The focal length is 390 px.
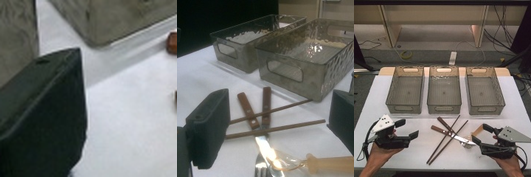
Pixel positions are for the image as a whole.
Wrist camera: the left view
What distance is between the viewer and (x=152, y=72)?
26.9cm

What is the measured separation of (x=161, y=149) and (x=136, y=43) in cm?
8.8

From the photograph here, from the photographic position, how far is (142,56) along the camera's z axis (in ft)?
0.92

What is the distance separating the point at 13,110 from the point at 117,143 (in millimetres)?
166

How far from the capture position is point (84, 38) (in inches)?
11.16

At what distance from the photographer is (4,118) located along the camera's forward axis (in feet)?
0.24

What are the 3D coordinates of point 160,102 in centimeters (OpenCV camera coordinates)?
(4.6, 1.0, 25.3)

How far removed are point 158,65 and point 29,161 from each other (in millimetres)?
208

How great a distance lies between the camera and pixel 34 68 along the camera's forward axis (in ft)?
0.30

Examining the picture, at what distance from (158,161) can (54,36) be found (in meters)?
0.12

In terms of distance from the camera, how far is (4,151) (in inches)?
2.72

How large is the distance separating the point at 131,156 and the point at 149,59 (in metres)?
0.08

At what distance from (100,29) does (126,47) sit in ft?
0.08

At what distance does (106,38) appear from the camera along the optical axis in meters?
0.28

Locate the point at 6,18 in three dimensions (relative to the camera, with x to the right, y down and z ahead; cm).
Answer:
(-4.1, -3.7, 22.0)

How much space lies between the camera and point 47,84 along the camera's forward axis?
0.272 ft

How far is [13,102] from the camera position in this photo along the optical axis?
0.253 feet

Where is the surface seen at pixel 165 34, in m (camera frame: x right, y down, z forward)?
(0.058, -0.040, 0.292)

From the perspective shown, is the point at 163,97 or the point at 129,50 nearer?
the point at 163,97
